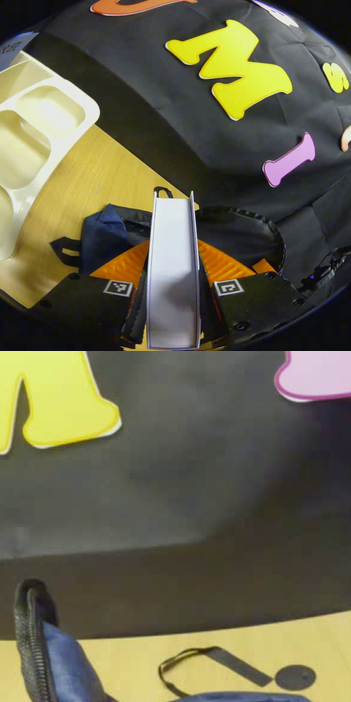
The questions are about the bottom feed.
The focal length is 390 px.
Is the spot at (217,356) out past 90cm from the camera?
No.
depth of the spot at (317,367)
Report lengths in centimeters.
About 41.7cm.
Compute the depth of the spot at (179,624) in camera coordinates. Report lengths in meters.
About 0.589m.
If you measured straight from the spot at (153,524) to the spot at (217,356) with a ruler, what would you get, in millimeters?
About 268mm.
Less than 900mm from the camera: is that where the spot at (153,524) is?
Yes.
